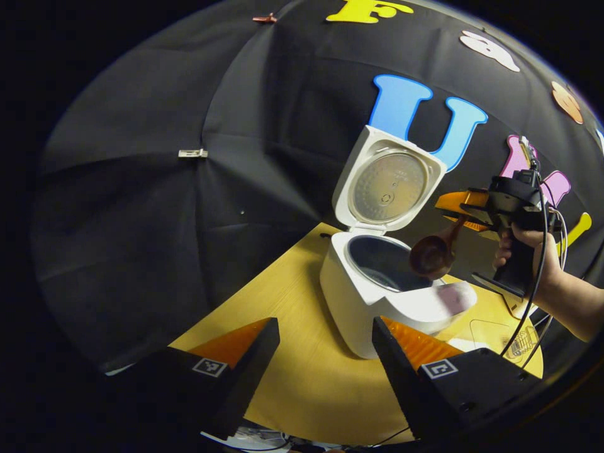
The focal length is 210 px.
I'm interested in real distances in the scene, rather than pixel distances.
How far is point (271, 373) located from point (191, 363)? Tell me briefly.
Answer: Straight-line distance, point (271, 373) to point (191, 363): 0.255 m.
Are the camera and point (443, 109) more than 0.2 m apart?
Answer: yes
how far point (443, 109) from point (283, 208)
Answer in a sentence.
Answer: The vector from point (443, 109) to point (283, 208) has a length of 0.677 m.
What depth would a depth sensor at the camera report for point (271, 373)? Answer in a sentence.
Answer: From where the picture was taken, point (271, 373) is about 0.237 m away.
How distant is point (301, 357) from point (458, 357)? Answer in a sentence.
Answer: The Euclidean distance from point (458, 357) to point (301, 357) measures 0.303 m.
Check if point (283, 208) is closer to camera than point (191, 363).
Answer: no
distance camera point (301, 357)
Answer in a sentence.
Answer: The camera is separated from point (301, 357) by 0.280 m.
